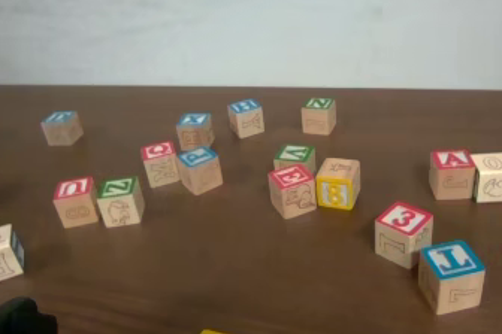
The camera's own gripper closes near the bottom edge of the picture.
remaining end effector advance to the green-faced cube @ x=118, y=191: 28.7 centimetres
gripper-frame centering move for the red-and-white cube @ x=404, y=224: 8.3 centimetres to the right and 11.5 centimetres down
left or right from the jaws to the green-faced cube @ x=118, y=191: Left
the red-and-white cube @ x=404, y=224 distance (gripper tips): 25.6 centimetres
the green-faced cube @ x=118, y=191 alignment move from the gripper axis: 14.1 centimetres to the left and 13.1 centimetres down
